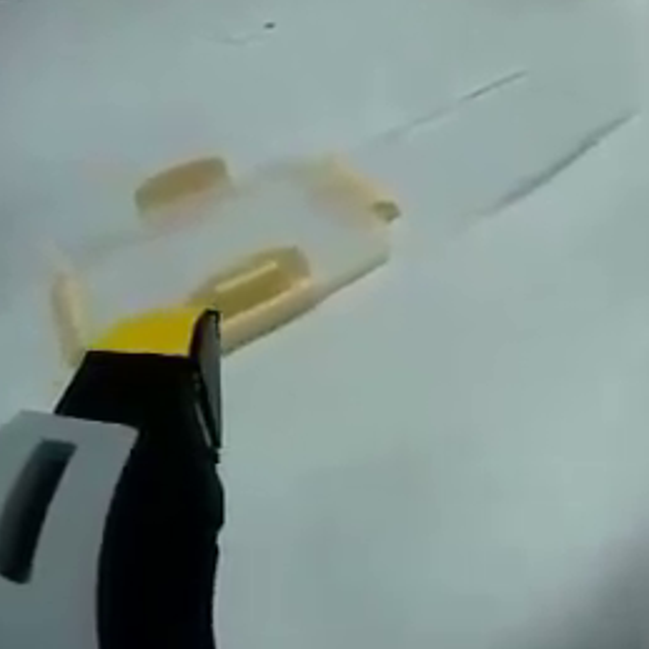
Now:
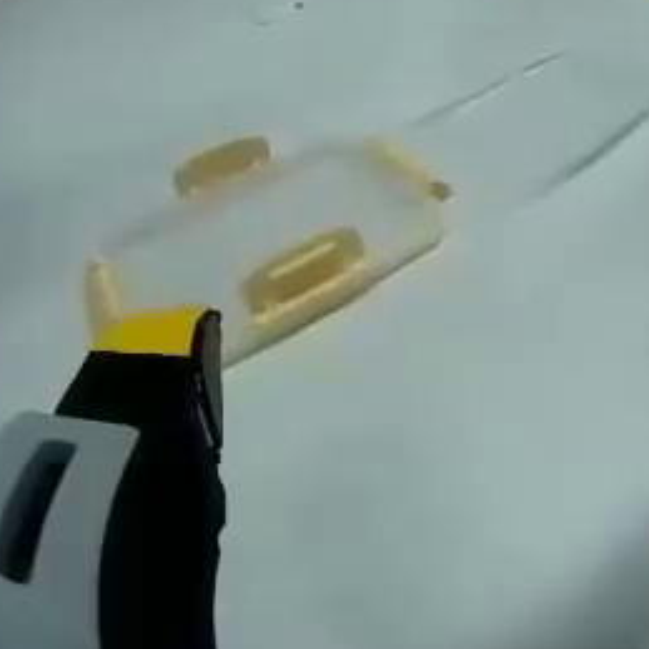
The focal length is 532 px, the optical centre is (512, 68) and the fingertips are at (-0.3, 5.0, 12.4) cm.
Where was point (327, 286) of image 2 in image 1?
[273, 302]
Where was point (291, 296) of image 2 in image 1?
[238, 311]
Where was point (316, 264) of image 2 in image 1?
[260, 282]
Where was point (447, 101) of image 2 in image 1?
[407, 121]
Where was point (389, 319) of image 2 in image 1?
[332, 334]
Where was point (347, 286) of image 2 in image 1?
[294, 302]
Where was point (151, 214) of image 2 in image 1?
[115, 229]
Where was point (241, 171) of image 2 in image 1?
[199, 190]
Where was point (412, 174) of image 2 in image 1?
[362, 193]
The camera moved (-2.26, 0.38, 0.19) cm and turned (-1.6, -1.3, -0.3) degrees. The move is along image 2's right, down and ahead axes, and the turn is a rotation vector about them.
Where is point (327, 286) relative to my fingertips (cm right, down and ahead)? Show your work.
Same point in image 1: (273, 302)
Lens distortion: too large to triangulate
Estimated depth ≈ 20.8 cm
Right of the camera ≈ -8.1 cm
Down from the camera ≈ 9.5 cm
Offset = (right, down, depth) - fingertips = (-8.1, 9.5, 20.8) - (-0.3, 5.0, 12.4) = (-7.8, 4.5, 8.4) cm
Between the fingers? no
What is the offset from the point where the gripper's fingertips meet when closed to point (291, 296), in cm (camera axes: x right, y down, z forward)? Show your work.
Same point in image 1: (238, 311)
Lens distortion: too large to triangulate
Estimated depth ≈ 19.7 cm
Right of the camera ≈ -9.4 cm
Down from the camera ≈ 9.7 cm
Offset = (right, down, depth) - fingertips = (-9.4, 9.7, 19.7) - (-0.3, 5.0, 12.4) = (-9.1, 4.7, 7.3) cm
Between the fingers? no
